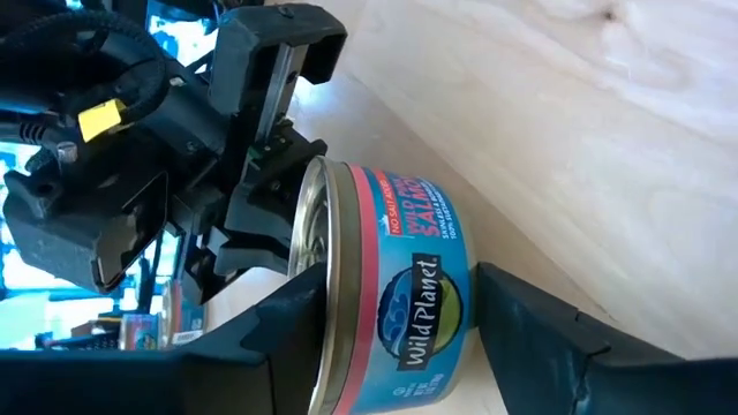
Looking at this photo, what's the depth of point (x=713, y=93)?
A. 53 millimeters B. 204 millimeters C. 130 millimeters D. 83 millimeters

D.

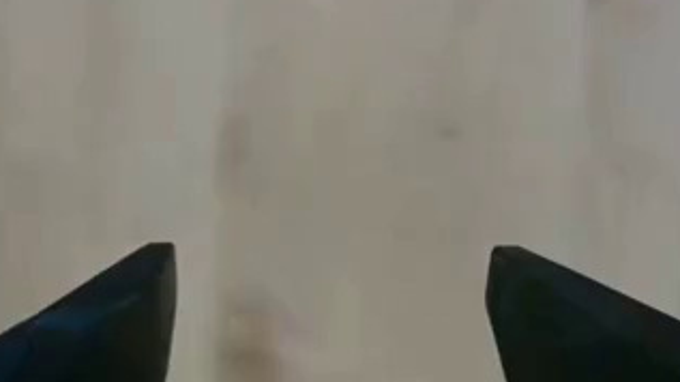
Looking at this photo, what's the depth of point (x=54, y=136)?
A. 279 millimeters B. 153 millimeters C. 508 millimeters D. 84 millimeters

A.

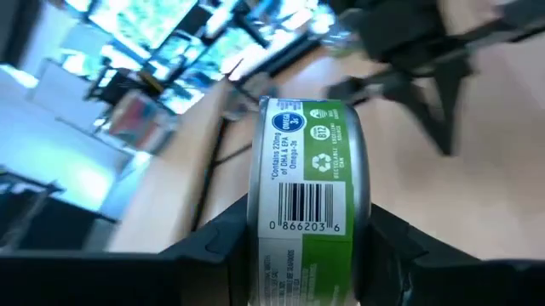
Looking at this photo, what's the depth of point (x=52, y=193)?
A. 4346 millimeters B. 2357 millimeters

B.

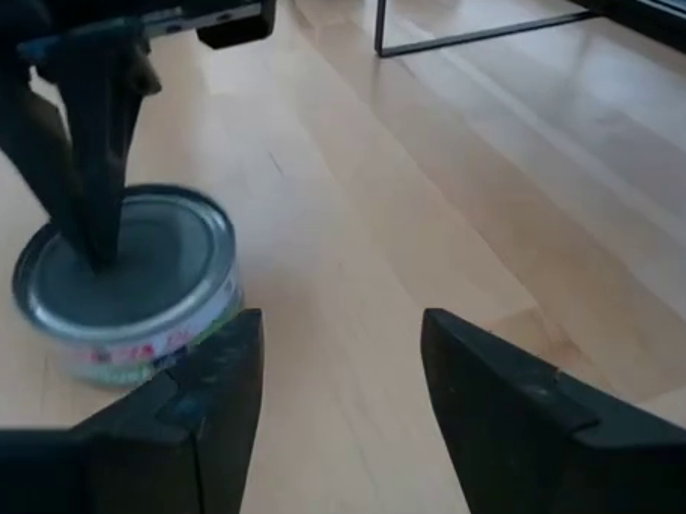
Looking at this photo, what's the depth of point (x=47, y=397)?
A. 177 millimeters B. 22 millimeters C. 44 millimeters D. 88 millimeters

A.

